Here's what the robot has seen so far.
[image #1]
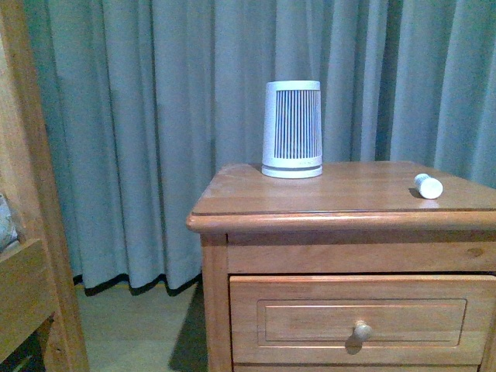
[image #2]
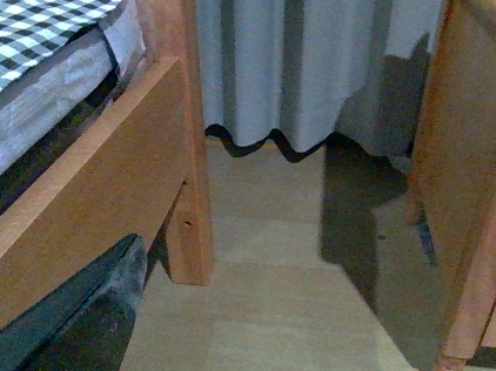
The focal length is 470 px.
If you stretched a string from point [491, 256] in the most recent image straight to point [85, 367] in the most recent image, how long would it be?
0.460 metres
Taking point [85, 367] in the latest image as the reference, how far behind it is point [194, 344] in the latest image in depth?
0.596 metres
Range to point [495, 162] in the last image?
0.420 metres
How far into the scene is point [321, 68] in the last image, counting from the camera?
0.926 metres
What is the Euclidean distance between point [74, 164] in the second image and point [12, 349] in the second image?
0.290 metres
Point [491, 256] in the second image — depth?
0.452 metres
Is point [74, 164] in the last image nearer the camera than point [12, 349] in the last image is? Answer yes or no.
no
